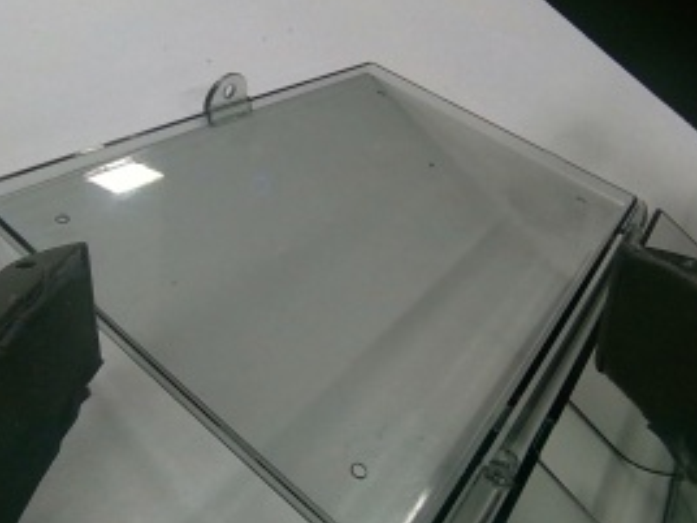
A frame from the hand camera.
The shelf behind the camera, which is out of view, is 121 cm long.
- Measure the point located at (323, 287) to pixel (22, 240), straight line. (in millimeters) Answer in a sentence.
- The straight-line distance between the point located at (323, 287) and pixel (22, 240) is 84 millimeters.
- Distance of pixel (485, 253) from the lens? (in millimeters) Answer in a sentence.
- Pixel (485, 253) sits 224 millimeters from the camera.
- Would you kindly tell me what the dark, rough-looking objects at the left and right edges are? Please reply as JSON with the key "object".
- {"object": "gripper fingers"}
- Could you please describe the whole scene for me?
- A clear, greyish plastic case or panel with a small holed tab on its edge lies on a pale surface. Two dark gripper fingers reach in from the left and right sides, and a bright patch of light reflects off the plastic. The top right corner of the view is very dark.
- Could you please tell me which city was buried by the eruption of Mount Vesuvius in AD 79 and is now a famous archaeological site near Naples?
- Pompeii was buried by that eruption.
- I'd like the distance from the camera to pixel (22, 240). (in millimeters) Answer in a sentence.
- From where the picture was taken, pixel (22, 240) is about 128 millimeters away.
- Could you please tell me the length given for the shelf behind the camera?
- 121 cm
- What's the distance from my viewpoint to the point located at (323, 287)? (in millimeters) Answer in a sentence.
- The image puts the point located at (323, 287) at a depth of 171 millimeters.
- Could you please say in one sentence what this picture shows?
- The picture shows a transparent plastic case or panel on a pale surface, seen between two dark gripper fingers.
